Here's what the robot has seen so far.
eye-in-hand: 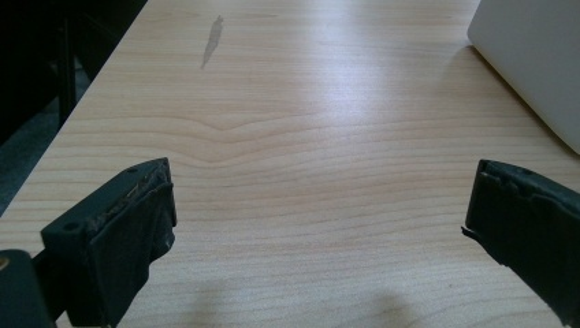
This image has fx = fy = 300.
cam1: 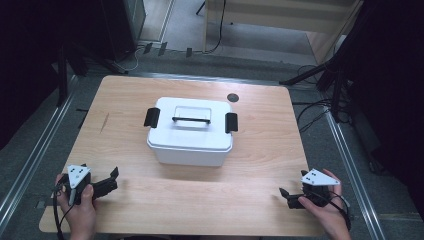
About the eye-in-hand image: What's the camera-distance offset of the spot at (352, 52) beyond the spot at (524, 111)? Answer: 4.3 centimetres.
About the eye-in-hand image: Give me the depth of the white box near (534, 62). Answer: Close to 18.2 centimetres.
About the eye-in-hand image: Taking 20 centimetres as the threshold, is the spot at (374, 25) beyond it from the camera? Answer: Yes.
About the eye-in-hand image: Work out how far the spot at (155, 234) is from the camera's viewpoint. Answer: Around 8.0 centimetres.
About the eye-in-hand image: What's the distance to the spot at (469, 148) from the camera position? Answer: It's roughly 17.1 centimetres from the lens.
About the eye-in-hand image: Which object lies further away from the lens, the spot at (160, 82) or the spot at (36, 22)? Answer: The spot at (36, 22) is the farther one.
